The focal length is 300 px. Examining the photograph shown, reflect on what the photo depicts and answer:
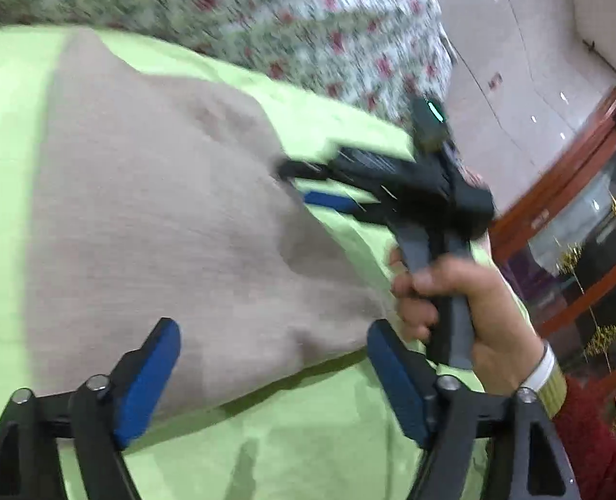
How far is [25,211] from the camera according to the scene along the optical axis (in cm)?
11.3

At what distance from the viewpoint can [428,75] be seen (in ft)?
2.140

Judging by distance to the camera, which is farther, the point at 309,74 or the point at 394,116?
the point at 394,116

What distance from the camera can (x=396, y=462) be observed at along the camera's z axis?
0.223 metres

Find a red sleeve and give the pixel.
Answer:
(608, 459)

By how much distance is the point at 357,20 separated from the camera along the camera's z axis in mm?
427

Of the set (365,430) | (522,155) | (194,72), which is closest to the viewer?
(365,430)

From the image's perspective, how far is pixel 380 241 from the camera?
0.390m

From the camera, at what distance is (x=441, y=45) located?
0.610 m

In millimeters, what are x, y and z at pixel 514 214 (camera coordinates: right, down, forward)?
(1544, -247, 1804)

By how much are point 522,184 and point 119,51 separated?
7.647 feet

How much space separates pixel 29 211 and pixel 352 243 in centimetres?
32.1

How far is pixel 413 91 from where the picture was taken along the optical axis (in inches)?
26.20

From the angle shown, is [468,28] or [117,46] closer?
[117,46]

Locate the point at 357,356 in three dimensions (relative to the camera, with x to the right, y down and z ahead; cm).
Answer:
(4.9, 10.3, 27.2)

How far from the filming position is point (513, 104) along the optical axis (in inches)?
50.09

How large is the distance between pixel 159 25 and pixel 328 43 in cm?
29.7

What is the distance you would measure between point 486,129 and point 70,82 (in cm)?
193.2
